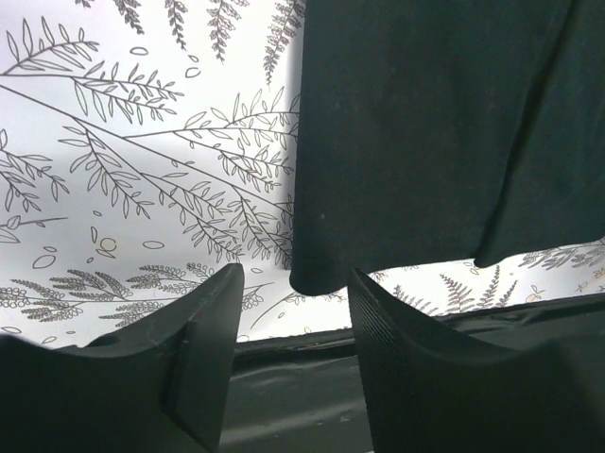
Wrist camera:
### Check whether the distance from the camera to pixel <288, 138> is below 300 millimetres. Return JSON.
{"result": true}

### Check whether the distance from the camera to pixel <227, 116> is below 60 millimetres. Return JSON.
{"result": false}

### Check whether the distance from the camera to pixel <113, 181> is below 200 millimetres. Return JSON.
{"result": true}

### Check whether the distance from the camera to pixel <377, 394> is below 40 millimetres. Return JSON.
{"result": false}

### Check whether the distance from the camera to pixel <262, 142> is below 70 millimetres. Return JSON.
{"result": false}

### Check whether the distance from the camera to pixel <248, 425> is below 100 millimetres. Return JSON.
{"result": false}

